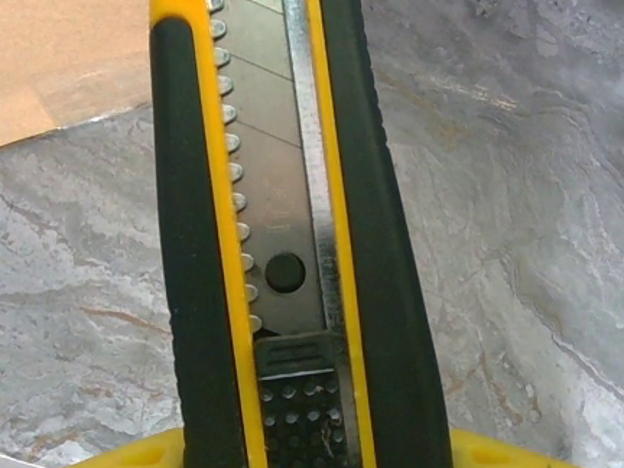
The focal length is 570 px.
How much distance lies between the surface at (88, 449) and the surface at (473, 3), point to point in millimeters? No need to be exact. That's roughly 264 mm.
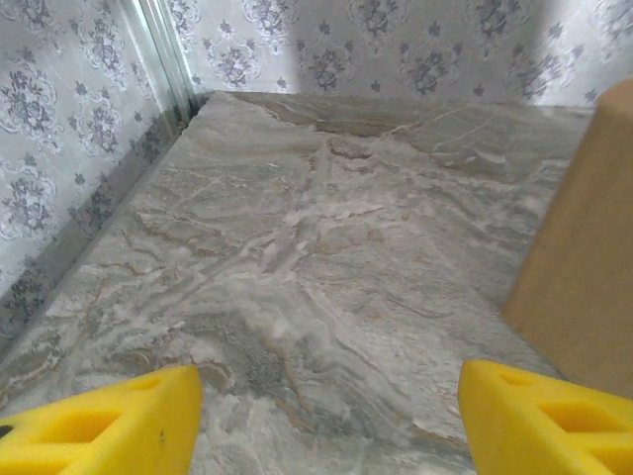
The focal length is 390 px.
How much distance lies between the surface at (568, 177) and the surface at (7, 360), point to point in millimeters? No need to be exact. That's roughly 361 mm.
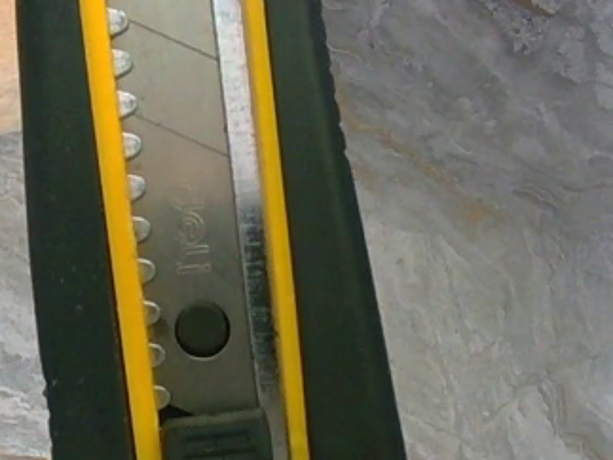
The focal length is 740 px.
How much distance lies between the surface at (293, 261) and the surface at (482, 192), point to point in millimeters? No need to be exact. That's roughly 201 mm.
